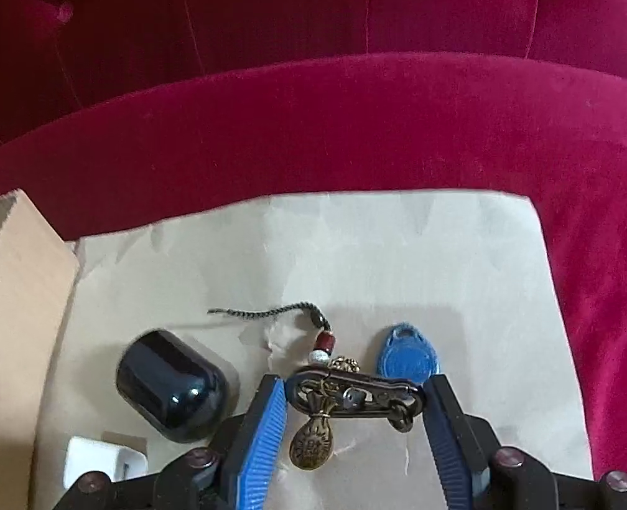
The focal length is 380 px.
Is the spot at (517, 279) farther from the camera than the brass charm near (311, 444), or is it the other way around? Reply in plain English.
The more distant is the spot at (517, 279).
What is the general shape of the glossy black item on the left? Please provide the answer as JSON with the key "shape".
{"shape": "rounded oblong"}
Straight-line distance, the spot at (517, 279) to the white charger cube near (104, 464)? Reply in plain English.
approx 20.4 centimeters
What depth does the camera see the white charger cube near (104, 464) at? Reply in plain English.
Depth: 12.2 centimeters.
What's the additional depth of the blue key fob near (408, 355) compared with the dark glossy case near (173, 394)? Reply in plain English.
Looks like 2.4 centimeters.
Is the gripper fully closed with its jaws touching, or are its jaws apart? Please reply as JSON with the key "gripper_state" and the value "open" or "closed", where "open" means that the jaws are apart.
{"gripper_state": "open"}
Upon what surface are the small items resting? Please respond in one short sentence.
The items rest on a pale, slightly creased sheet laid over deep red upholstery.
